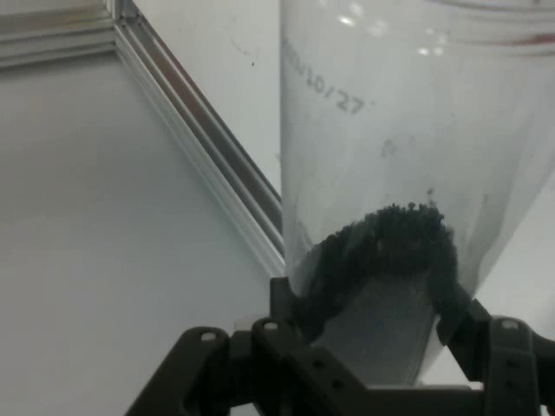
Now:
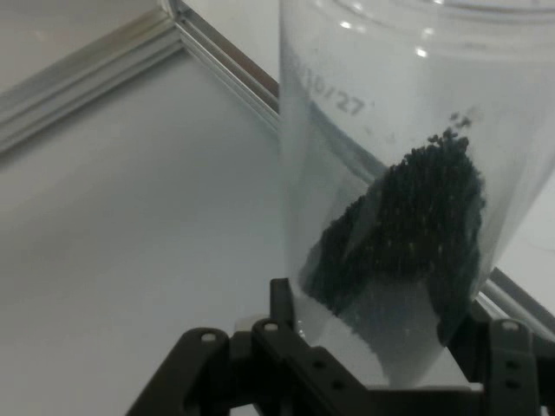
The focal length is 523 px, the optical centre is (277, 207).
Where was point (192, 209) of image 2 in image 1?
[78, 201]
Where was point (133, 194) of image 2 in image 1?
[18, 170]
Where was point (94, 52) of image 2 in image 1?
[21, 23]
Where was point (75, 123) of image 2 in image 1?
out of view
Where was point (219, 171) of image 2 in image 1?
[119, 173]
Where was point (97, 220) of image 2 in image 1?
out of view
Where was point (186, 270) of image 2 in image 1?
[54, 260]
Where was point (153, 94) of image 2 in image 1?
[70, 83]
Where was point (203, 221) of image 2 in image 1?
[87, 216]
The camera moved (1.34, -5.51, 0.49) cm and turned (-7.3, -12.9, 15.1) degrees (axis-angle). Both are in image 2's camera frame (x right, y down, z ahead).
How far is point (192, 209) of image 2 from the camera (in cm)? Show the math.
In image 1: (78, 201)
Lens distortion: small
Corrected for the turn = (78, 201) rotated by (7.3, 12.9, -15.1) degrees = (199, 171)
Shift in y = 171 - 209 = -38 px
Pixels from centre = 171 - 207 = -36 px
Depth = (focal length × move down - pixels from centre × move ahead) / shift = (523 × (-5.51) - (-36) × 0.49) / (-38) = (-2881.73 - (-17.64)) / (-38) = -2864.09 / (-38) = 75.4 cm
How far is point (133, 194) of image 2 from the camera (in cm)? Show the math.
In image 1: (18, 170)
Lens distortion: small
Corrected for the turn = (18, 170) rotated by (7.3, 12.9, -15.1) degrees = (140, 158)
Shift in y = 158 - 194 = -36 px
Pixels from centre = 158 - 207 = -49 px
Depth = (focal length × move down - pixels from centre × move ahead) / shift = (523 × (-5.51) - (-49) × 0.49) / (-36) = (-2881.73 - (-24.01)) / (-36) = -2857.72 / (-36) = 79.4 cm
